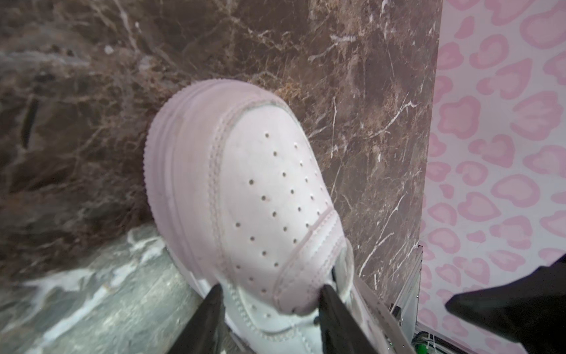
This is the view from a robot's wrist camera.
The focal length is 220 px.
Work out which of point [39, 274] and point [499, 139] is closer to the camera. Answer in JSON.
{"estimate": "point [39, 274]"}
Find the distance between point [440, 41] and the camera. In millimetres, please. Answer in JSON.
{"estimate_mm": 511}
What's the distance to point [368, 228] from the camera position in millimetres? Answer in JSON.
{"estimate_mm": 336}
what's the real distance point [115, 152] to point [440, 41]
In millimetres, please. Answer in JSON.
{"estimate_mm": 656}
depth from camera for point [217, 305]
In millimetres, please. Answer in JSON.
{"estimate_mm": 82}
Tell me how far it is between point [105, 258] and point [368, 228]. In millimetres, please. Answer in JSON.
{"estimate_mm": 316}
